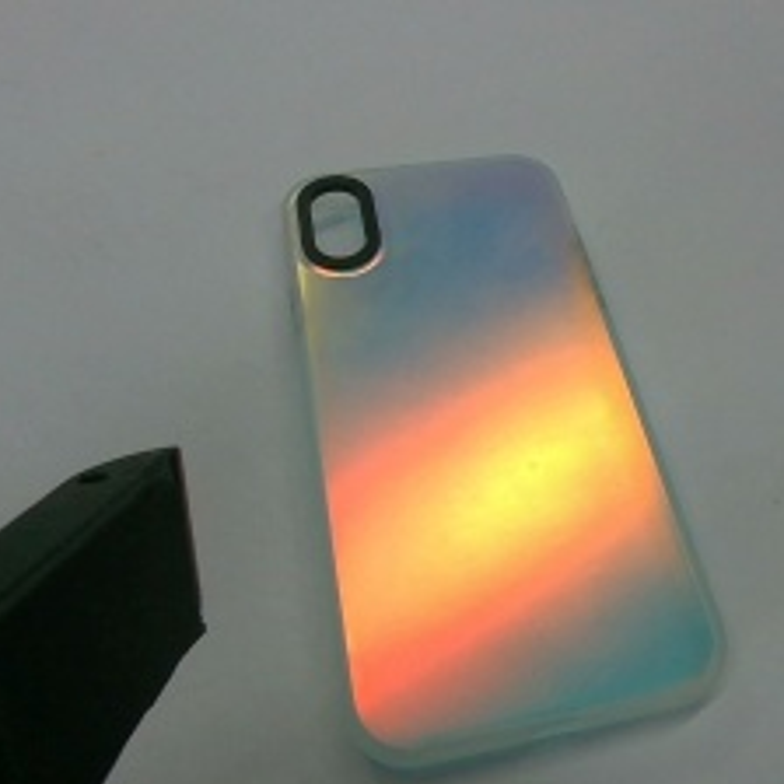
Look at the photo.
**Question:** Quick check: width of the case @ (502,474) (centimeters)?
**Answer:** My estimate is 7.6 centimeters.

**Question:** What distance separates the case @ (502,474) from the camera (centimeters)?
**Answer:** Estimated at 17.1 centimeters.

